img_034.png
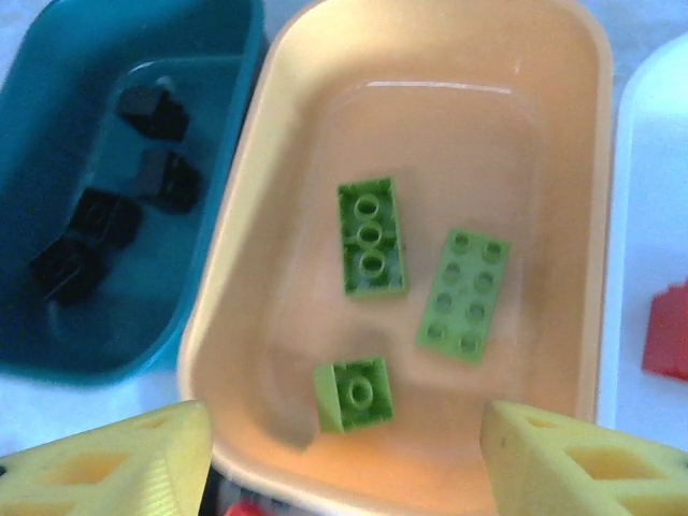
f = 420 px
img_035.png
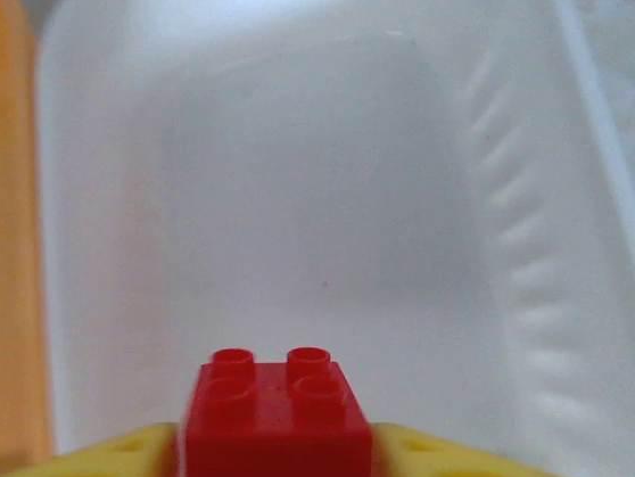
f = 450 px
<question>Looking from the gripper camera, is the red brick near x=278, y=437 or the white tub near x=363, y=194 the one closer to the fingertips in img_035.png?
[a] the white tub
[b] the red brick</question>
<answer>b</answer>
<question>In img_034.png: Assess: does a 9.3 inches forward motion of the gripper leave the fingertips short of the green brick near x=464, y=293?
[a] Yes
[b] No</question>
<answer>b</answer>
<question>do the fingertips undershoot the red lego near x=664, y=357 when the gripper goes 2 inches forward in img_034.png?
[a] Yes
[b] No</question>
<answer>a</answer>
